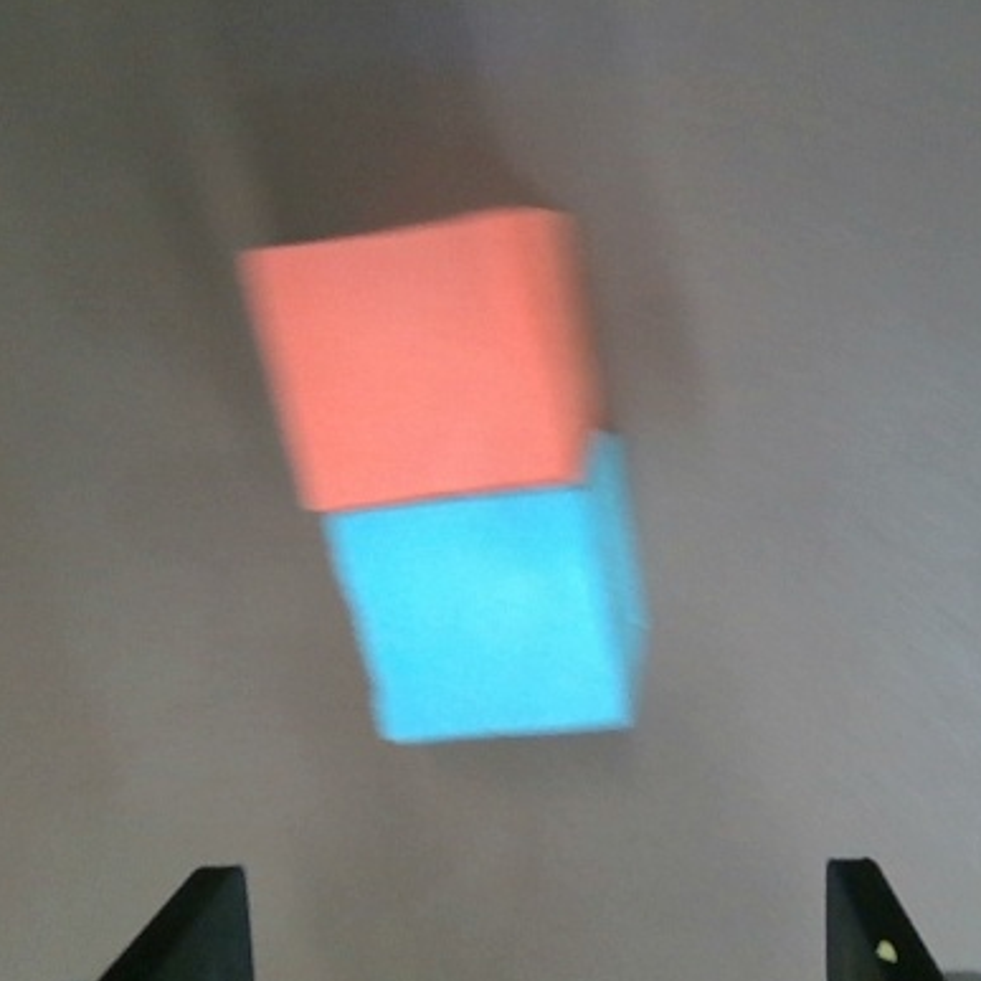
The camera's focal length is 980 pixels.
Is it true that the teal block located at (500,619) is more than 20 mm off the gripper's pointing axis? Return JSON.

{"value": true}

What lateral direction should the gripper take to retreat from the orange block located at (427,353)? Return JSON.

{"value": "right"}

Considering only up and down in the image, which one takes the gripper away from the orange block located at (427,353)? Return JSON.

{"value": "down"}

